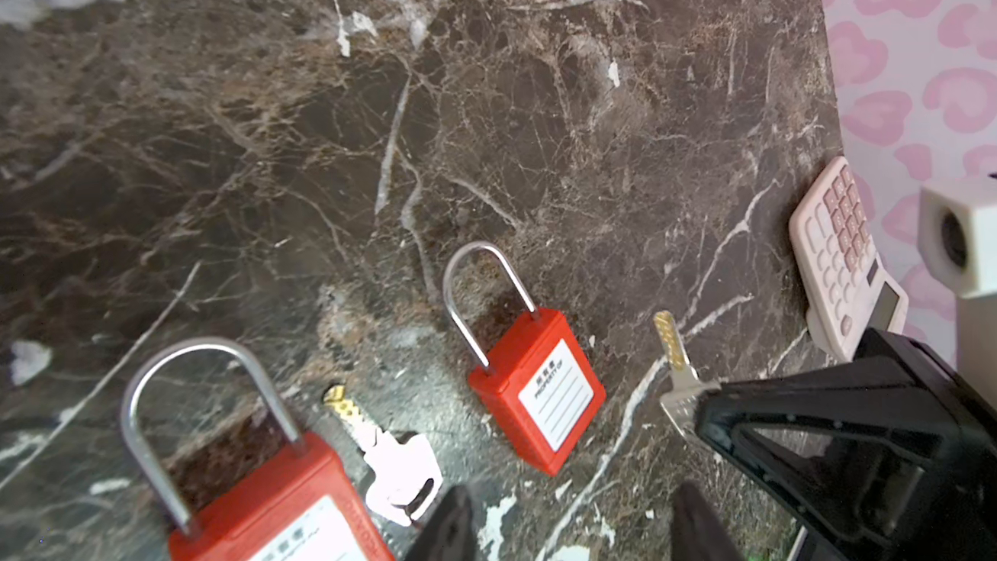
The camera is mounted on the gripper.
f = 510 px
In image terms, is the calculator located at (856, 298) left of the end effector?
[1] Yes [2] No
2
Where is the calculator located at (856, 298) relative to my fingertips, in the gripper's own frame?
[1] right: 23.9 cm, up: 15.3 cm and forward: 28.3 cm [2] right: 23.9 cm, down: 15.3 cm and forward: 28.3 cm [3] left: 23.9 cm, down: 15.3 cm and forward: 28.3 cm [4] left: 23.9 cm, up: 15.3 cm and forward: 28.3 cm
2
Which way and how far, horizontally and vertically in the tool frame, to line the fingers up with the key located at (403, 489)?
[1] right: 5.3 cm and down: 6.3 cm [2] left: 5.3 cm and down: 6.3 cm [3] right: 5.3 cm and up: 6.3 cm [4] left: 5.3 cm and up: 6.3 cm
2
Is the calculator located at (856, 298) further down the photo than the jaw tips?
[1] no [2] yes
1
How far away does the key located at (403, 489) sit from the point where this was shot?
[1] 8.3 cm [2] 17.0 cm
2
